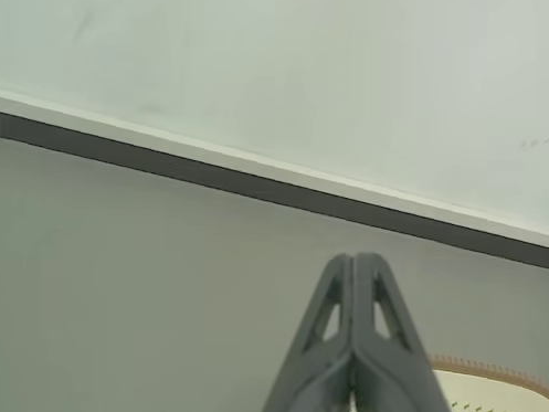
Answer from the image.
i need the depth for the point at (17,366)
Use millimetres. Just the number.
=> 488
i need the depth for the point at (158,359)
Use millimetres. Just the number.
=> 521
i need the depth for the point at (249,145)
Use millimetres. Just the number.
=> 665
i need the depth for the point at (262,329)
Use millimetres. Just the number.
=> 570
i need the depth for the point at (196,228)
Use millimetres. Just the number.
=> 652
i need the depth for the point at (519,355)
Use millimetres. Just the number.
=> 621
